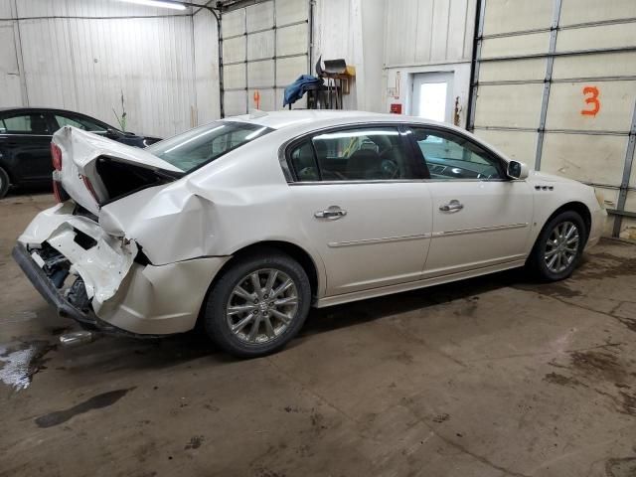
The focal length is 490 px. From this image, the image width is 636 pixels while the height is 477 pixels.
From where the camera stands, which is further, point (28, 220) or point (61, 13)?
point (61, 13)

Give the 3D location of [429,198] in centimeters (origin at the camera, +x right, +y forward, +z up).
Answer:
(76, 334, 27)

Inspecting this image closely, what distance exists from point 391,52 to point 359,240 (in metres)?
6.70

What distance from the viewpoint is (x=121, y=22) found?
42.7ft

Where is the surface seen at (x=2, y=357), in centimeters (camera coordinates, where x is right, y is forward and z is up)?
(-187, 291, -70)

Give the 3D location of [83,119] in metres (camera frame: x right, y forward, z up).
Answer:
(-3.85, 8.09, 1.95)

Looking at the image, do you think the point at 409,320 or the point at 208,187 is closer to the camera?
the point at 208,187

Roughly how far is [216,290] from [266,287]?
1.02ft

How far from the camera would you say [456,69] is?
25.6 feet

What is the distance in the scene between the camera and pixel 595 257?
17.5ft

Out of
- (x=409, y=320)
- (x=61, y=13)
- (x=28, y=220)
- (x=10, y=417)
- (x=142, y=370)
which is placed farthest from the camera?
(x=61, y=13)

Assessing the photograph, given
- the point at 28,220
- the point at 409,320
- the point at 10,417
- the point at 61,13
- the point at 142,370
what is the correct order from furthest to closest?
1. the point at 61,13
2. the point at 28,220
3. the point at 409,320
4. the point at 142,370
5. the point at 10,417

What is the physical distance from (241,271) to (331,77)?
285 inches

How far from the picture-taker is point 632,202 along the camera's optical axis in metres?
6.14

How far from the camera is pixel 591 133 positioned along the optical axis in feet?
21.0

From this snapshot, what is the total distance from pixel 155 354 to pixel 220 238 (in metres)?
0.94

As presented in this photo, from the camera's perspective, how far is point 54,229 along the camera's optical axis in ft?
9.89

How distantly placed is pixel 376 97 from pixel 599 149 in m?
4.00

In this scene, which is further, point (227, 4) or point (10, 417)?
point (227, 4)

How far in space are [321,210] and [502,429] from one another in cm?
150

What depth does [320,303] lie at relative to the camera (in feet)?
10.3

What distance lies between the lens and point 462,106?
7828 mm

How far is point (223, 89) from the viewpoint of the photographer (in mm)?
13523
